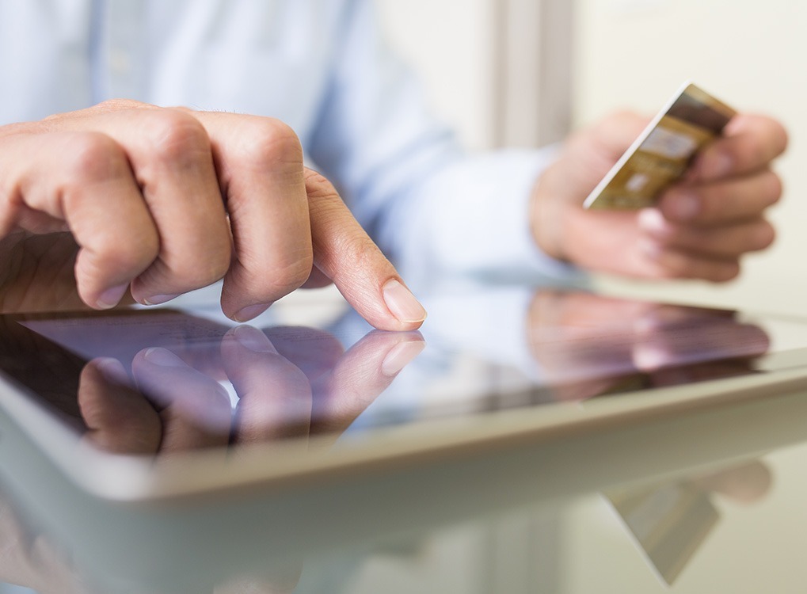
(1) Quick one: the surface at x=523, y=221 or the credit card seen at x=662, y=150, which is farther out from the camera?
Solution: the surface at x=523, y=221
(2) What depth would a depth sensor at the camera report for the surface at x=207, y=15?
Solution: I'd estimate 0.587m.
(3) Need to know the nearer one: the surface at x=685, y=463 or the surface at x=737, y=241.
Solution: The surface at x=685, y=463 is closest.
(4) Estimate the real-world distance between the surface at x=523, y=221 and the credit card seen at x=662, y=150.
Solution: Around 0.197m.
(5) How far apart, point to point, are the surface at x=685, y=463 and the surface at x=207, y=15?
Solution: That's roughly 0.446m.
